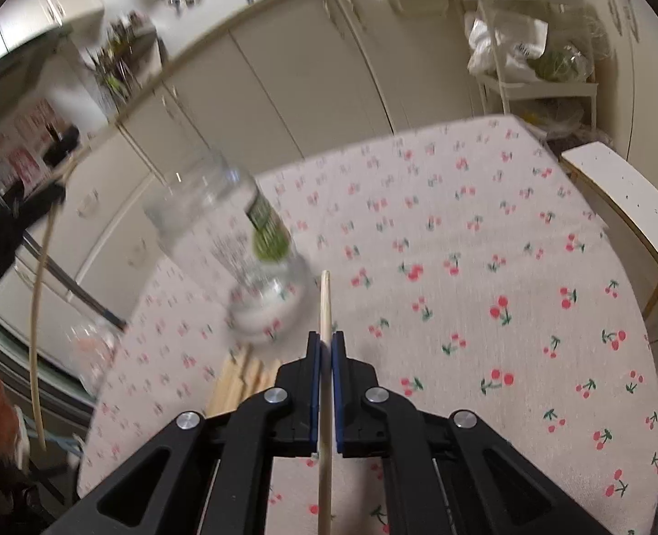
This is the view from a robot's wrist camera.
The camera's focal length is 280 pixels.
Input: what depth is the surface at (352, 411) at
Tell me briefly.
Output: Depth: 7.0 centimetres.
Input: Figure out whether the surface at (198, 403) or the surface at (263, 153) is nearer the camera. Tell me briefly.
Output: Closer: the surface at (198, 403)
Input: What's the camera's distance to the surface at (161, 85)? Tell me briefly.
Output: The camera is 79.8 centimetres from the surface at (161, 85).
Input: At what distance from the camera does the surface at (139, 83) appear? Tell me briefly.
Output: Looks like 108.3 centimetres.
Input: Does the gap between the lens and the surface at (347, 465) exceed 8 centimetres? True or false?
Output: True
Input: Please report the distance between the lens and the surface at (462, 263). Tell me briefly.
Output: 16.9 centimetres or so.
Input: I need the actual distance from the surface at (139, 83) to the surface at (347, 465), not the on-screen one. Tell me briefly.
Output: I get 188.6 centimetres.
